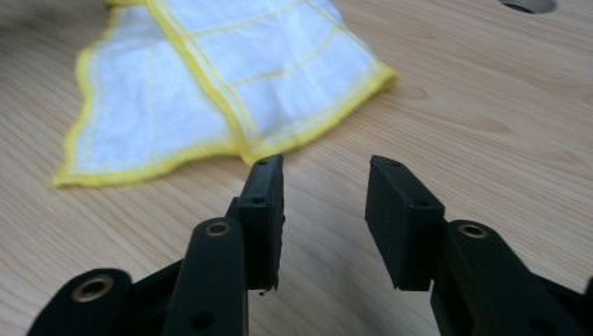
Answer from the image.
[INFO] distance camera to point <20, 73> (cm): 19.8
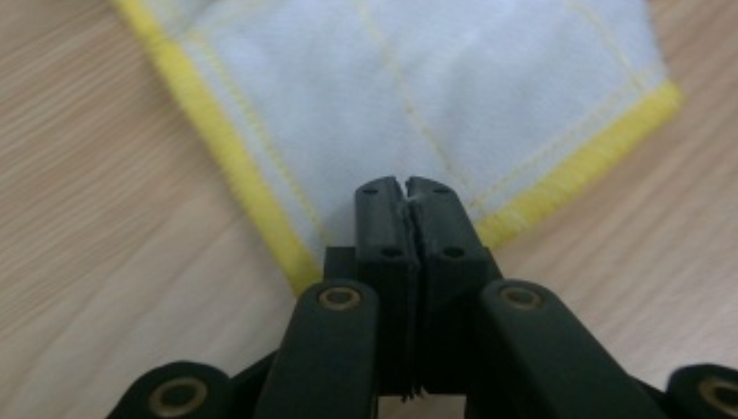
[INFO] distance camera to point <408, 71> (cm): 11.9
